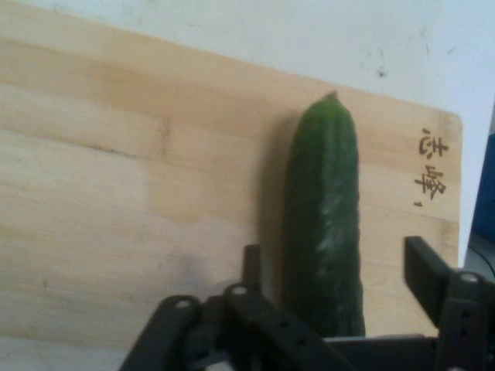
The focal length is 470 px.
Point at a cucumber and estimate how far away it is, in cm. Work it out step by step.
Pixel: (325, 217)
Edge pixels: (281, 216), (359, 213)
Apparent span = √((359 - 281)² + (216 - 213)²) = 78 px
True span ≈ 3.7 cm
Distance = focal length × true span / apparent span = 470 × 3.7 / 78 = 22.3 cm
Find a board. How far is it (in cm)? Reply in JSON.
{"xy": [117, 194], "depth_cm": 23.5}
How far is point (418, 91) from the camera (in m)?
0.297
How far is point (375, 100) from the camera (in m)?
0.278
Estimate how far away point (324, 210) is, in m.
0.213
